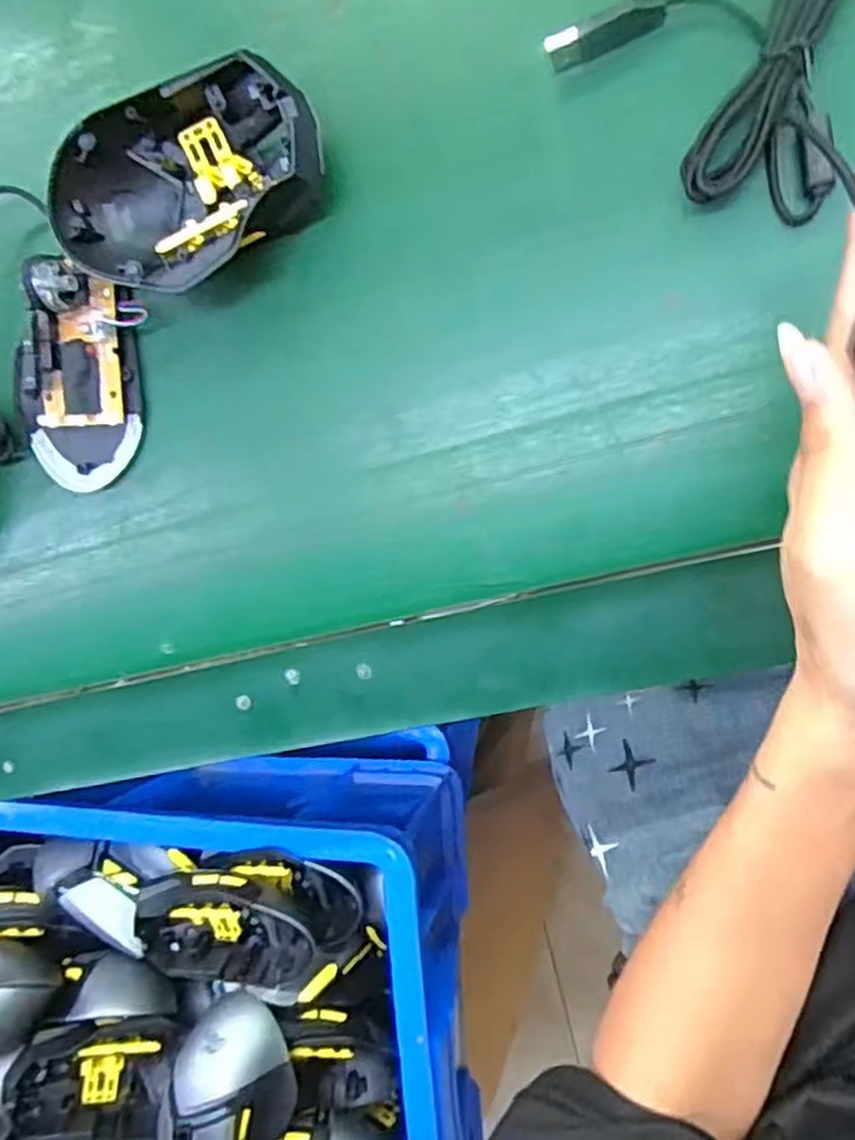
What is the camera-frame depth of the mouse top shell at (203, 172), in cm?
32.9
